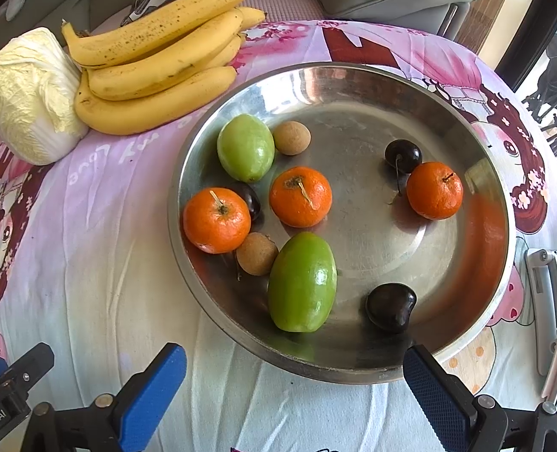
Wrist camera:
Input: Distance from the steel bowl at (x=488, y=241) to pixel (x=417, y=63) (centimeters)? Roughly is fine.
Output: 24 cm
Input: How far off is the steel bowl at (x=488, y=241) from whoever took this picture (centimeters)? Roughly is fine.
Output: 14 cm
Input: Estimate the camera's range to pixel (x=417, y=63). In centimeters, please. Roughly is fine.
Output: 24 cm
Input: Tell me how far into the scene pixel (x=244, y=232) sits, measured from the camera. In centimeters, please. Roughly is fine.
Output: 14 cm
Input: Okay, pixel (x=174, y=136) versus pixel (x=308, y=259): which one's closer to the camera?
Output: Pixel (x=308, y=259)
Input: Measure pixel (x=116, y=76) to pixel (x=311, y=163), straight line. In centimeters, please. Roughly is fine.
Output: 19 cm
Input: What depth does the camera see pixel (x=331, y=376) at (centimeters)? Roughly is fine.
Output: 11 cm
